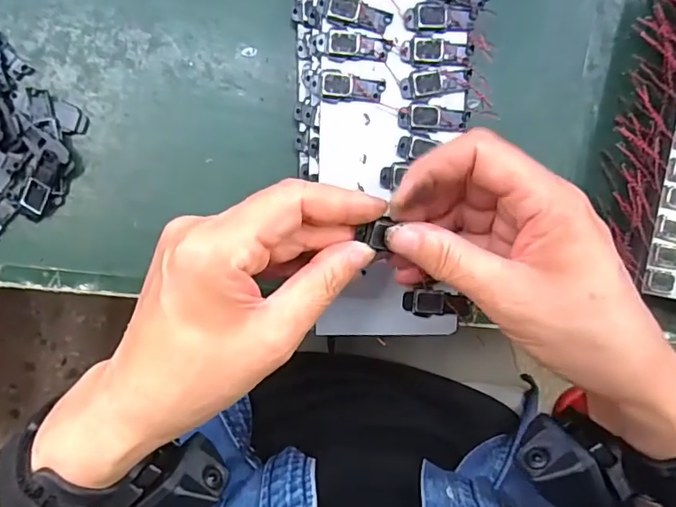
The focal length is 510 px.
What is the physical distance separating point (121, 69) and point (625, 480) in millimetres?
341

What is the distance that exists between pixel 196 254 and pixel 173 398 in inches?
2.28

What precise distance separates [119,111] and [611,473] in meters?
0.32

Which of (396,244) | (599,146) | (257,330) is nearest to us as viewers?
(257,330)

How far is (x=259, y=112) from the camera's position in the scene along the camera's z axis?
0.30 m

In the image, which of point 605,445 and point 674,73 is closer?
point 605,445

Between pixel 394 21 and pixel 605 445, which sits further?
pixel 394 21

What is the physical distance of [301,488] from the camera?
253 mm

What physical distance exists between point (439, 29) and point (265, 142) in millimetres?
117

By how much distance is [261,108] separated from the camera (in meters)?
0.30

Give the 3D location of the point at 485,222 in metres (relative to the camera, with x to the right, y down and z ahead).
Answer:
(0.072, -0.015, 0.248)

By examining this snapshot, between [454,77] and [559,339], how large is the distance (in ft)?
0.51

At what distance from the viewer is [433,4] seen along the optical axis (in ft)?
0.91

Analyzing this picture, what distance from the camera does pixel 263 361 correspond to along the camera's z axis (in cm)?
20.5

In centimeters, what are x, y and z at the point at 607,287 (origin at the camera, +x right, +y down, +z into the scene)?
(10.5, 1.3, 19.7)

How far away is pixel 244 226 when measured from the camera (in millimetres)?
193

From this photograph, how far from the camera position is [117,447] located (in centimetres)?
20.7

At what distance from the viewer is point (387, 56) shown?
0.924ft

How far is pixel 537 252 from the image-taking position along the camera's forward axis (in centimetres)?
20.6

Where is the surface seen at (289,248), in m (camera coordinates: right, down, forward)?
(-0.021, -0.002, 0.221)

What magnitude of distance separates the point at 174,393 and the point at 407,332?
0.451ft

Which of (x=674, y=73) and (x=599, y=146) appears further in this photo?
(x=599, y=146)

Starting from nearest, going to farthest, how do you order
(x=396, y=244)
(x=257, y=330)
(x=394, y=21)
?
(x=257, y=330), (x=396, y=244), (x=394, y=21)
